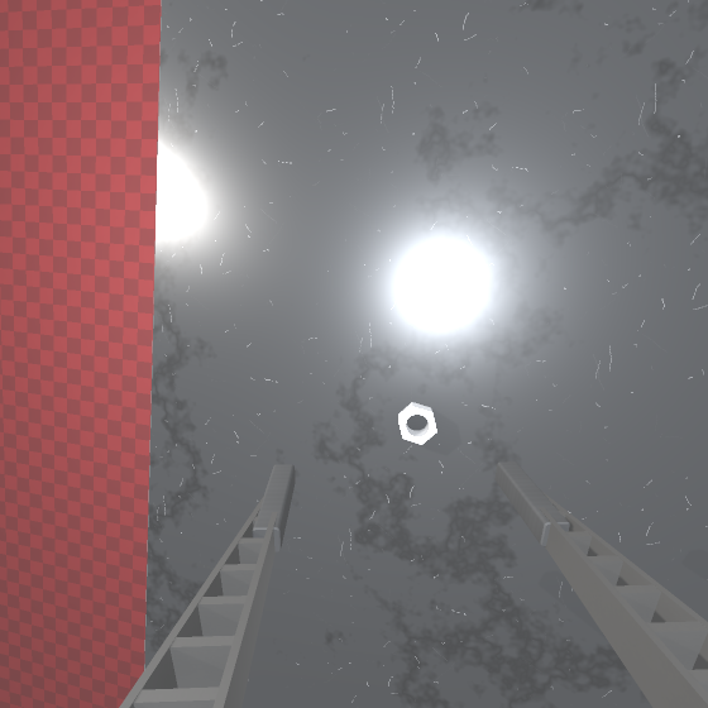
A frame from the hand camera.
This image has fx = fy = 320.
Input: Where do I need to move, side to side and up and down, to be pointing at point (173, 377)? Roughly is fine. Reply in plain English.
Output: Shift 7 in left and 0 in up.
Input: How much farther forward along the approach axis is the nut than the fingertips? Roughly is fine. Reply in plain English.
Output: 3 in in the pointing direction.
Input: How far across, left or right, is point (224, 487) from the jaws? Roughly is fine. Reply in plain English.
Output: Approximately 5 in left.
